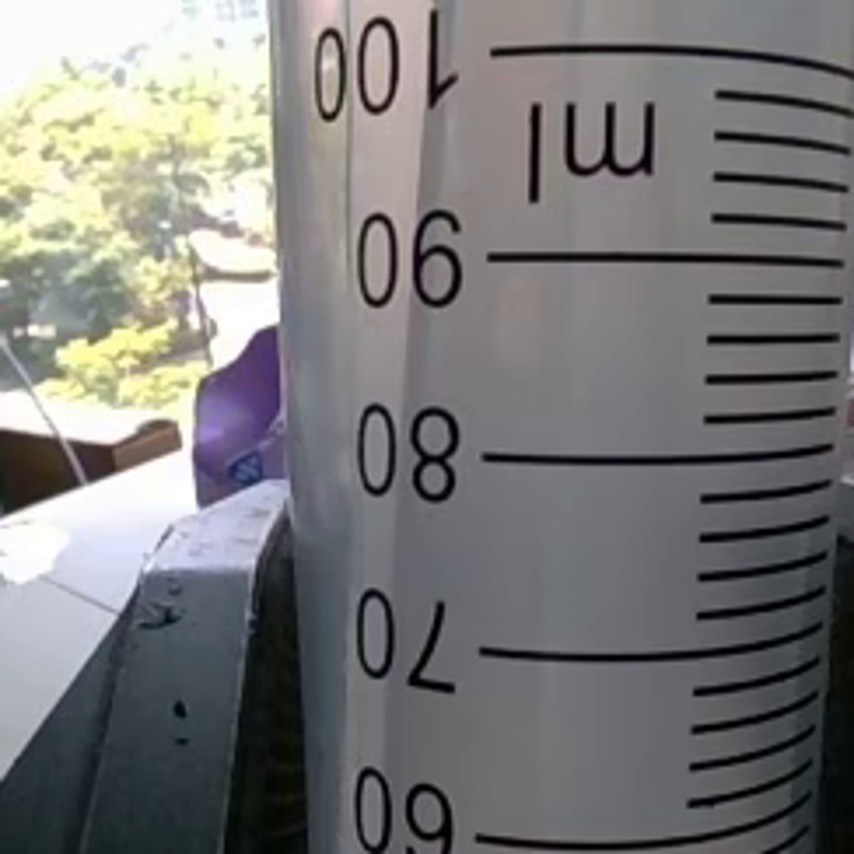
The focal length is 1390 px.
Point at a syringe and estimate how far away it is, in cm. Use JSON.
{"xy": [593, 512], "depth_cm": 6.8}
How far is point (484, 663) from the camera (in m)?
0.072
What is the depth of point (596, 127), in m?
0.064
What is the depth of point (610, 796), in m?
0.072
